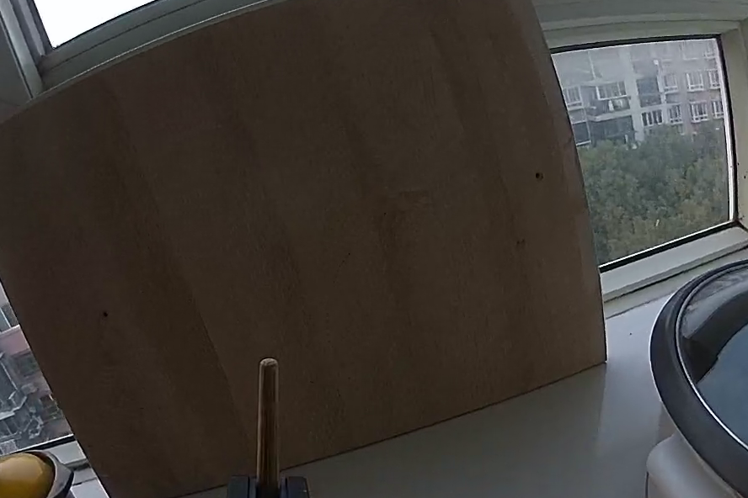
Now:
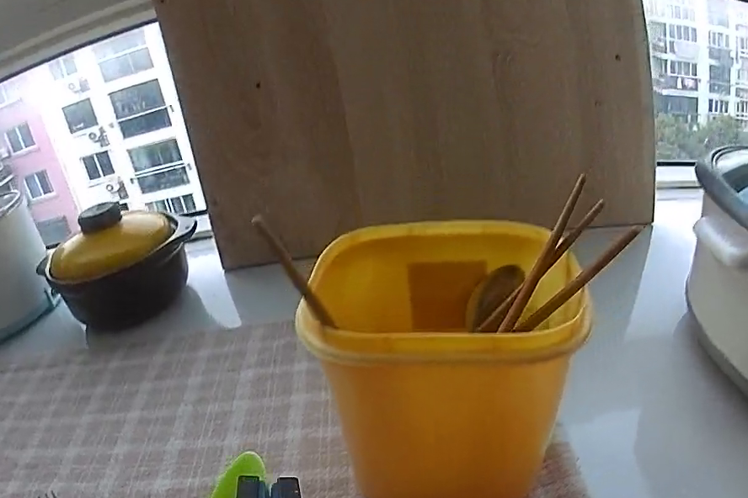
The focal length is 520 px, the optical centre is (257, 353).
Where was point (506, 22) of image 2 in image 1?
[387, 171]
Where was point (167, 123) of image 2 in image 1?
hidden
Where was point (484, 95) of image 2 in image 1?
[372, 274]
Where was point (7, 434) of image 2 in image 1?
out of view
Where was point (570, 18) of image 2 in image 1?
[470, 143]
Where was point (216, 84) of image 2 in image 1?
[60, 319]
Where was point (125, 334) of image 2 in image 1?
out of view
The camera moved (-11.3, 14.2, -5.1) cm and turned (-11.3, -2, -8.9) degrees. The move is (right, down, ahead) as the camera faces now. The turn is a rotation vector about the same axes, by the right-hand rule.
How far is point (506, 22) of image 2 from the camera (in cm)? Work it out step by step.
Match in image 1: (387, 171)
Lens distortion: too large to triangulate
Estimated depth: about 41.9 cm
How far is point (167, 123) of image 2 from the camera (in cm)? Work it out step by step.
Match in image 1: hidden, so can't triangulate
Estimated depth: about 66.2 cm
